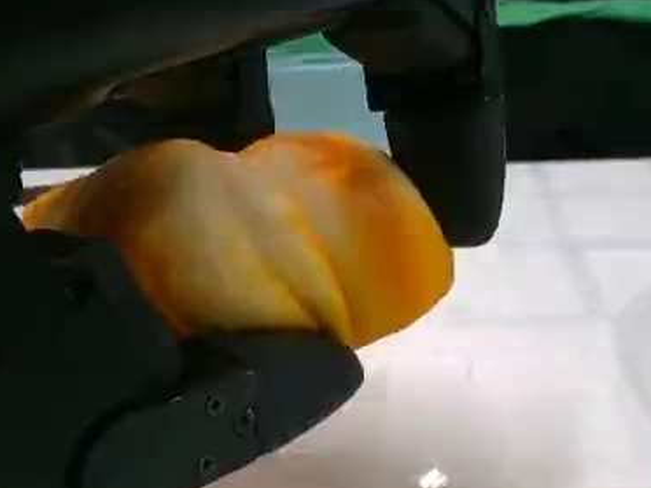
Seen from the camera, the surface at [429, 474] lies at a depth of 0.205 metres.
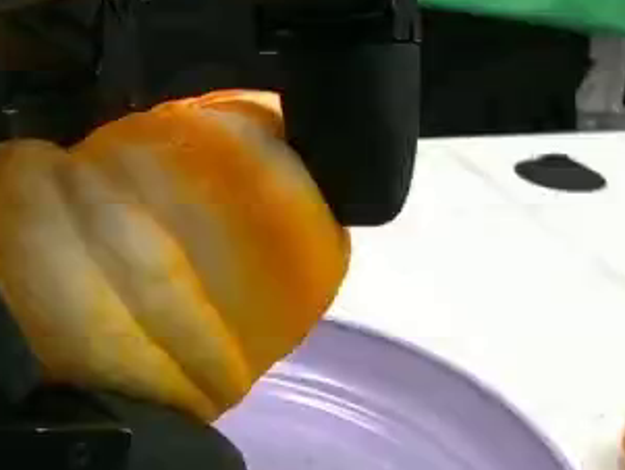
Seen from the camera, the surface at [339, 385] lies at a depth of 0.294 metres.
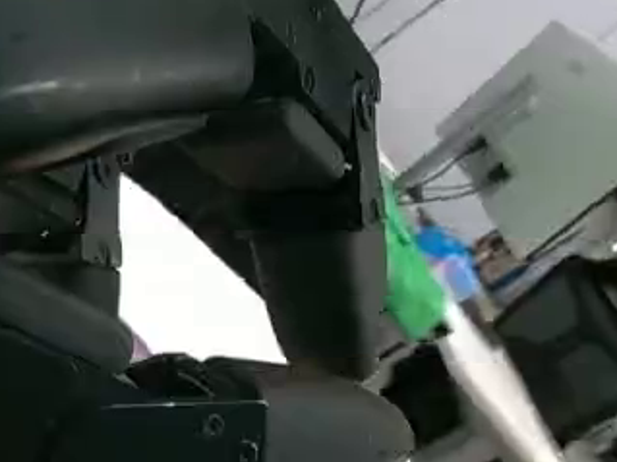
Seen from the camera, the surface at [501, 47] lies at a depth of 2.358 metres.
